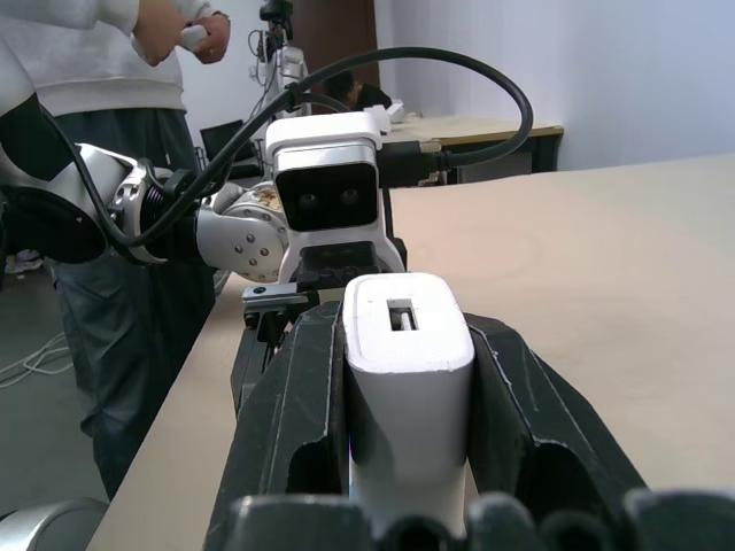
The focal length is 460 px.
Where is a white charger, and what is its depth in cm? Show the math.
Location: (407, 333)
Edges: (350, 409), (467, 402)
Apparent span = sqrt((467 - 350)**2 + (409 - 402)**2) = 117 px
Real span ~ 1.9 cm
Depth = focal length * real span / apparent span = 460 * 1.9 / 117 = 7.5 cm
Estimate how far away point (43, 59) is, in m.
0.743
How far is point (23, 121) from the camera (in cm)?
26.9
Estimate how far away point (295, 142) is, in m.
0.174
